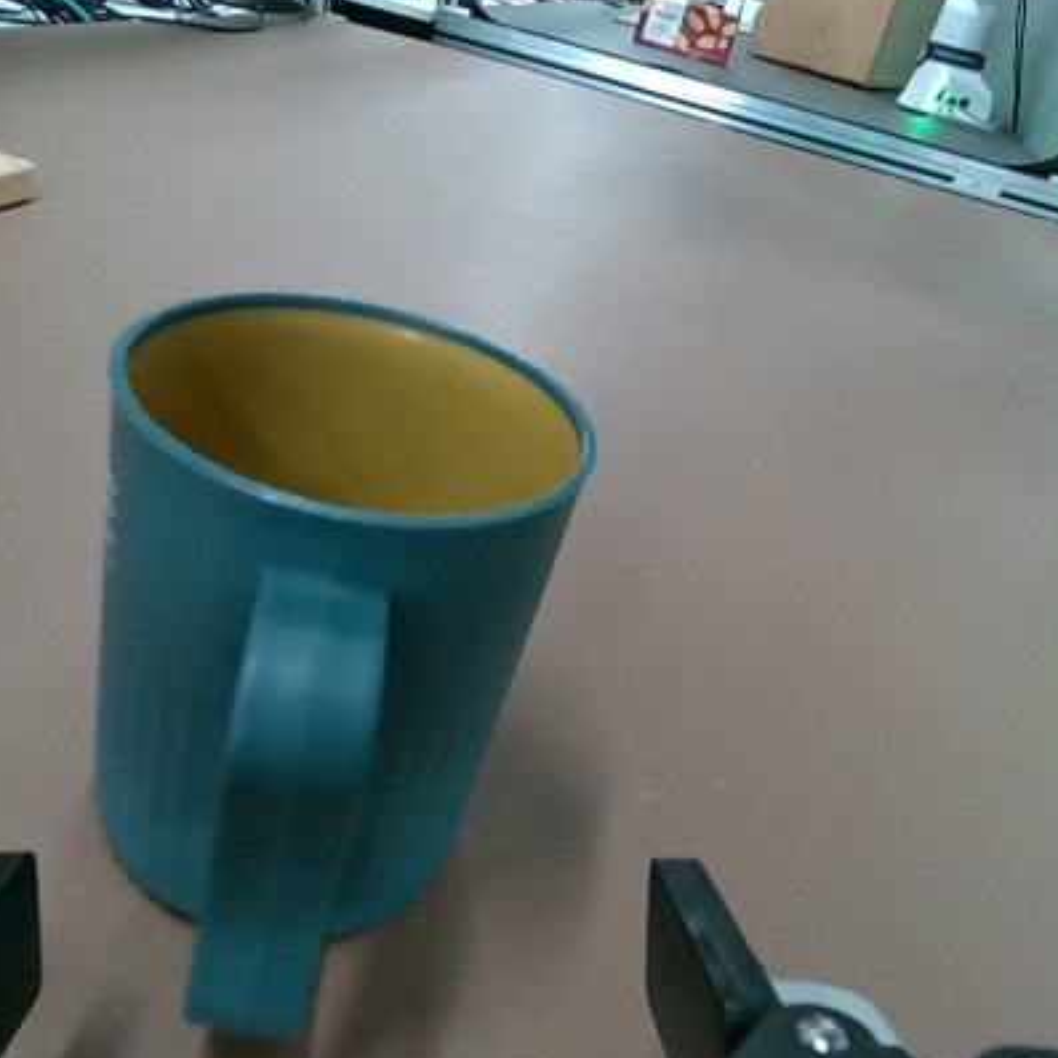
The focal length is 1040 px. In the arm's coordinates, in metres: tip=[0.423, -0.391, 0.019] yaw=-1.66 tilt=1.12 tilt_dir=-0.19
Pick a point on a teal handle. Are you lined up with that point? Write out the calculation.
Teal handle: at (307, 702)
Where the gripper would land if it went straight down: (320, 987)
Error right in the image ≈ -0.013 m
Error up in the image ≈ -0.010 m, ignoring height (the point only appears above the landing spot because of the viewpoint)
Image right, in the arm's axes = (cos(yaw), sin(yaw)) = (cos(-1.66), sin(-1.66)) = (-0.089, -0.996)
Image up, in the arm's axes = (-sin(yaw), cos(yaw)) = (0.996, -0.089)
Move = error right * image right + error up * image up = -0.013 * (-0.089, -0.996) + (-0.010) * (0.996, -0.089) = (-0.009, 0.014) m
Target = tip + move = (0.423, -0.391) + (-0.009, 0.014) = (0.414, -0.377) m
Distance to move = sqrt((-0.009)^2 + 0.014^2) = 0.017 m
Lined up (within 0.02 m)? 0.017 < 0.02, so yes
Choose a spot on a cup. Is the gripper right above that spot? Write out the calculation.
Cup: at (347, 481)
Where the gripper would land if it went straight down: (320, 987)
Error right in the image ≈ -0.009 m, ignoring height (the point only appears right of the landing spot because of the viewpoint)
Error up in the image ≈ 0.079 m
Image right, in the arm's axes = (cos(yaw), sin(yaw)) = (cos(-1.66), sin(-1.66)) = (-0.089, -0.996)
Image up, in the arm's axes = (-sin(yaw), cos(yaw)) = (0.996, -0.089)
Move = error right * image right + error up * image up = -0.009 * (-0.089, -0.996) + 0.079 * (0.996, -0.089) = (0.079, 0.002) m
Target = tip + move = (0.423, -0.391) + (0.079, 0.002) = (0.502, -0.389) m
Distance to move = sqrt(0.079^2 + 0.002^2) = 0.079 m
Lined up (within 0.02 m)? 0.079 >= 0.02, so no
